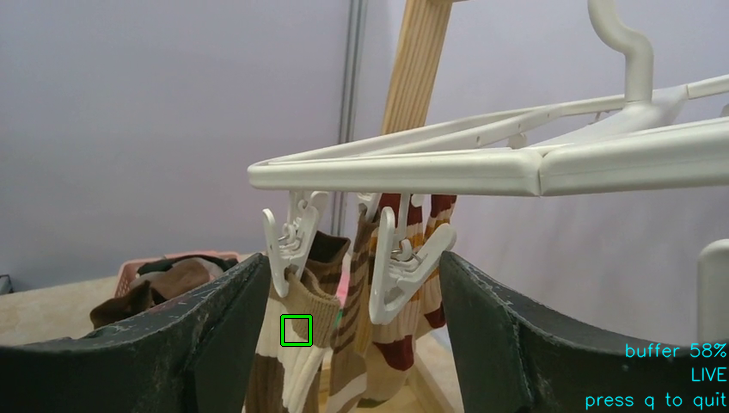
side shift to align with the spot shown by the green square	35 mm to the left
